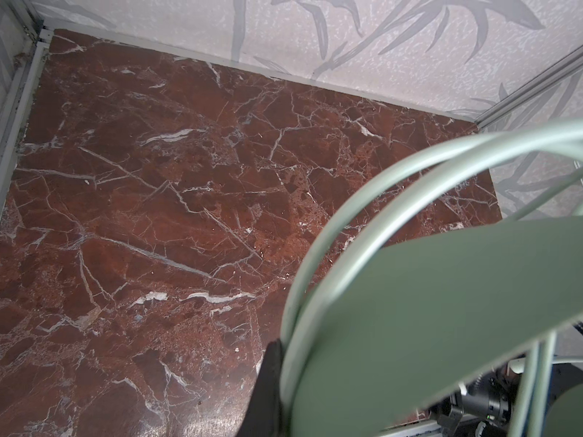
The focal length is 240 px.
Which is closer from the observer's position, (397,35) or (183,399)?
(183,399)

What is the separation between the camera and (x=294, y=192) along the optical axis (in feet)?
1.728

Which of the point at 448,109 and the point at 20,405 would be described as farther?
the point at 448,109

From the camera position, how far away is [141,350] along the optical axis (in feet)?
1.226

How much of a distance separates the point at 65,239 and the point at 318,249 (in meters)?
0.466

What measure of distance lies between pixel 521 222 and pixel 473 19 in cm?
70.1

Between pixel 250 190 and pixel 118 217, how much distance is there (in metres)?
0.231

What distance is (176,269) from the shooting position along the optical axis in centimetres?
41.8

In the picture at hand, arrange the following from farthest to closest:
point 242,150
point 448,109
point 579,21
point 448,109 → point 579,21 → point 242,150

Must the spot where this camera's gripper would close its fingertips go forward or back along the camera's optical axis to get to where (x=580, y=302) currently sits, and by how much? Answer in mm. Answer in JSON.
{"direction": "back", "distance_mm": 45}

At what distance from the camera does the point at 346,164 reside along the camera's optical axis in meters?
0.590

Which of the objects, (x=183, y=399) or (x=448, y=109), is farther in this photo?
(x=448, y=109)

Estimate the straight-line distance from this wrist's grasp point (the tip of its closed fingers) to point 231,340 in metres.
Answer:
0.365

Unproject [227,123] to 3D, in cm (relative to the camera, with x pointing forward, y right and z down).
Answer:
(52.1, -13.7, -19.0)

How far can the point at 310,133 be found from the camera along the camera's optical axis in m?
0.581

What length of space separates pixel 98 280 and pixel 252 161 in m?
0.328

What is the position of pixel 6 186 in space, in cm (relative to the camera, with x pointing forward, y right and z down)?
(37.5, -44.1, -4.6)

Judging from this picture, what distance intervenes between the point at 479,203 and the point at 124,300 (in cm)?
87.4

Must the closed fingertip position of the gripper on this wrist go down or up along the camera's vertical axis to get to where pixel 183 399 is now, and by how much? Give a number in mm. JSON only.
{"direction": "down", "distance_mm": 208}

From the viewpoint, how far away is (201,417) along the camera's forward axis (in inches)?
14.76

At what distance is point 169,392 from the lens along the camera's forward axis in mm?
371

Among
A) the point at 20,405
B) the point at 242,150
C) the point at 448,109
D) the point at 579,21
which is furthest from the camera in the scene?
the point at 448,109

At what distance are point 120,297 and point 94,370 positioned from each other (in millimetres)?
96

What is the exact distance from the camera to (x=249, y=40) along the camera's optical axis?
548 mm

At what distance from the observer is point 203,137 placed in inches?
19.54

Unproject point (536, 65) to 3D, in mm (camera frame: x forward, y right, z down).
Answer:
(653, 650, -381)

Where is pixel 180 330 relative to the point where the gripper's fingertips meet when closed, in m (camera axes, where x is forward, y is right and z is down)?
(0.302, -0.178, 0.119)
